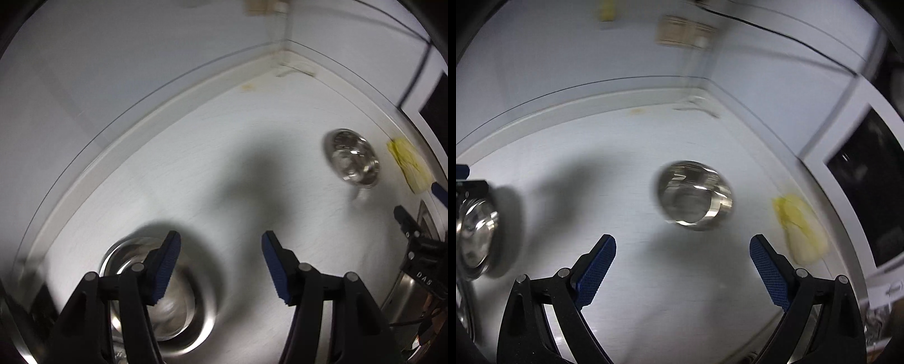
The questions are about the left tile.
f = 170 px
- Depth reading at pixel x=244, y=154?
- 25.4 centimetres.
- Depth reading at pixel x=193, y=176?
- 24.8 centimetres.
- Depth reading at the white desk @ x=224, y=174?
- 24.3 centimetres.
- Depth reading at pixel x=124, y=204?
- 32.3 centimetres.
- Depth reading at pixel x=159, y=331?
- 16.4 centimetres.
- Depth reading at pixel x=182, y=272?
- 19.8 centimetres.
